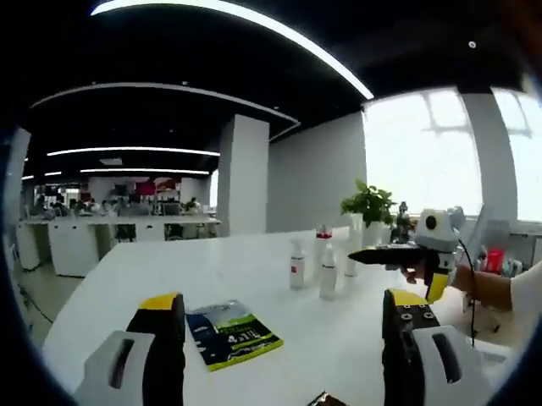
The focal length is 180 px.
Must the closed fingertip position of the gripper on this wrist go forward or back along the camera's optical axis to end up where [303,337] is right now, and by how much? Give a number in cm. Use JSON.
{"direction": "forward", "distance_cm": 10.6}

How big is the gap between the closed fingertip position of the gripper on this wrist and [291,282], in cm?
32.1

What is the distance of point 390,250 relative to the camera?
0.25 m

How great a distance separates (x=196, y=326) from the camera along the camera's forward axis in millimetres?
231

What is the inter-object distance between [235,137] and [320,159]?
1.50m

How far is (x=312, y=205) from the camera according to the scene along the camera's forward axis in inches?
122.10

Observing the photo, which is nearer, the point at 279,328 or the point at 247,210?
the point at 279,328

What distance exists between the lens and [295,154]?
11.245 feet

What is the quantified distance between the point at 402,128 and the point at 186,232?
4478 millimetres

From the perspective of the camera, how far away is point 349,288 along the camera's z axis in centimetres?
40.4

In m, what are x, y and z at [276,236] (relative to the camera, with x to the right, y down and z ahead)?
(-0.024, 0.157, 1.212)

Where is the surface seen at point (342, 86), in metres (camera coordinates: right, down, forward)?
(0.947, -1.922, 2.097)

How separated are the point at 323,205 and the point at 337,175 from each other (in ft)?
1.77

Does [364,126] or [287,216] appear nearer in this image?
[364,126]

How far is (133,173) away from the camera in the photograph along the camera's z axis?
400.5 centimetres

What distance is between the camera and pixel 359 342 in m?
0.20

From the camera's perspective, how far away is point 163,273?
0.43 metres

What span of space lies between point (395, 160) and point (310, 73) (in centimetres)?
167.3

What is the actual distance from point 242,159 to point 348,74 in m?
2.04

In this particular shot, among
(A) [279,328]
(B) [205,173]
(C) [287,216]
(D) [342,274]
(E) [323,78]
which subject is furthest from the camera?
(B) [205,173]

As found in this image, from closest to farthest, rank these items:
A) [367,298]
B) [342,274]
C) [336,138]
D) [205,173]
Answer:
[367,298] → [342,274] → [336,138] → [205,173]

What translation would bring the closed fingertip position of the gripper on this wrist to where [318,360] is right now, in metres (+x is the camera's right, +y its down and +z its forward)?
(0.055, 0.147, 0.052)

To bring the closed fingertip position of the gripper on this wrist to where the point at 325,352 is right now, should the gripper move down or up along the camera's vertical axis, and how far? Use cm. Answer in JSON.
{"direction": "down", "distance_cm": 14.7}

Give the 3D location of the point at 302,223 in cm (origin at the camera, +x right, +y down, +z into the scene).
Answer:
(41.7, 19.1, 327.9)

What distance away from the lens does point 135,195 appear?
354.1 centimetres

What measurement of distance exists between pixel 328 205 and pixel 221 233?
6.013 ft

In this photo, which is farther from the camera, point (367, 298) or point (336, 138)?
point (336, 138)
